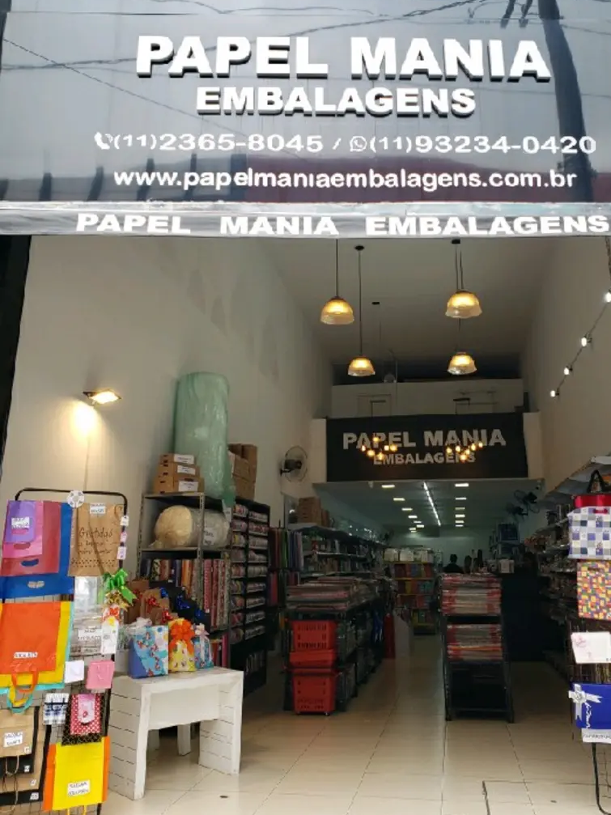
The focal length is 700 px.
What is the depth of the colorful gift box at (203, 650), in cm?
496.8
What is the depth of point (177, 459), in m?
6.644
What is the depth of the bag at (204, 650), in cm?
496.8
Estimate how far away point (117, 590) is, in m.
4.697
